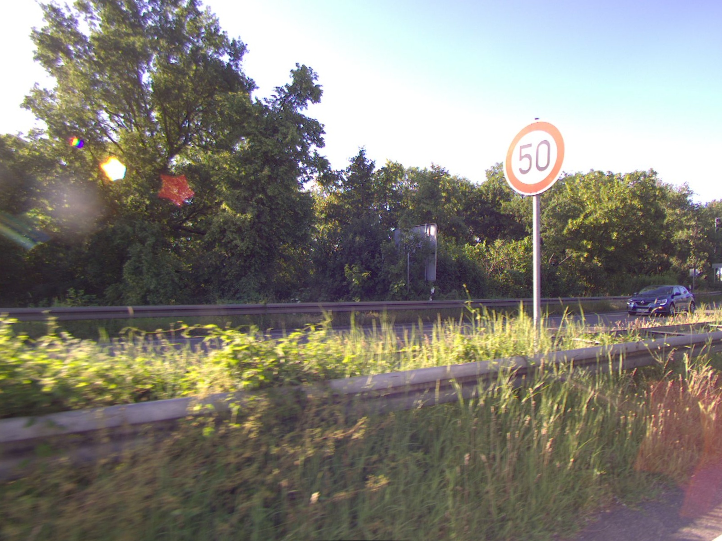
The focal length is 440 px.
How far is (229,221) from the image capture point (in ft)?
65.6

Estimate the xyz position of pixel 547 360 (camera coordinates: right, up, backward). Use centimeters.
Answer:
(165, -77, -392)

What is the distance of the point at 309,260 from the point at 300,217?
3.44m

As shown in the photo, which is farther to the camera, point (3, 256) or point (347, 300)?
point (3, 256)

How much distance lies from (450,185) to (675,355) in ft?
130

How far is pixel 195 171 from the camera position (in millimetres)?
22749

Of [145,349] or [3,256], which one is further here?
[3,256]

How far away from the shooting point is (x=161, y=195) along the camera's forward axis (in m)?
22.2

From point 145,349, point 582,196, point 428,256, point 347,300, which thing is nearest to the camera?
point 145,349

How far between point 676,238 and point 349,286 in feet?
128

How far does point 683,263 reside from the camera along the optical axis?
38.9 meters

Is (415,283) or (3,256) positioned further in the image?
(3,256)

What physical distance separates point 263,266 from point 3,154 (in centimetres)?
1548

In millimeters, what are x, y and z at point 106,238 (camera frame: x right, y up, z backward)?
(-11937, 1465, -20938)

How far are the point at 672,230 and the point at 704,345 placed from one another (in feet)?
141

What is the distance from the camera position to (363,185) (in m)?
45.9

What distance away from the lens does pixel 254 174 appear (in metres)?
20.9

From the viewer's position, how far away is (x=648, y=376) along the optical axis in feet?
16.7

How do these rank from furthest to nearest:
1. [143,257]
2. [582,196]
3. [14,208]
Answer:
[582,196] → [14,208] → [143,257]

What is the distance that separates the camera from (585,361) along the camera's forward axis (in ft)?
15.1

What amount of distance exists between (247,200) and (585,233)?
24656mm

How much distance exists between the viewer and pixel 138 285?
19.0 metres

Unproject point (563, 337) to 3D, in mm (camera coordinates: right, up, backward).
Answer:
(2286, -725, -4987)
